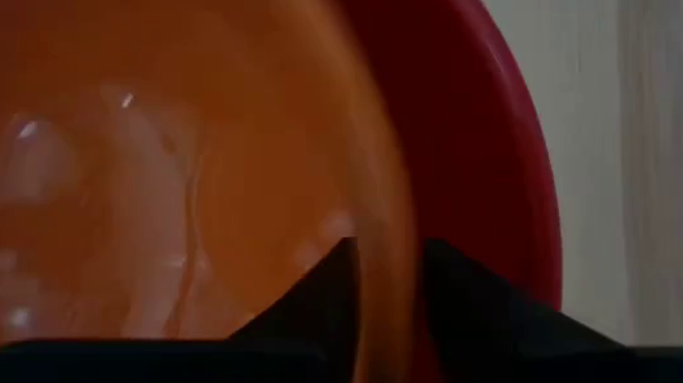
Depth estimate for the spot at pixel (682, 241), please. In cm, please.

19.1 centimeters

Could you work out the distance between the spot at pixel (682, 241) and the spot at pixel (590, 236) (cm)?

4.0 centimeters

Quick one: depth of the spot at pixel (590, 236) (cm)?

19.8 centimeters

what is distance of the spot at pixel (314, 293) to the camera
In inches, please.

2.9 inches

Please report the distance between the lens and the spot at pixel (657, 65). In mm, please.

193 millimeters

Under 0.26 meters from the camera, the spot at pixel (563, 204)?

yep

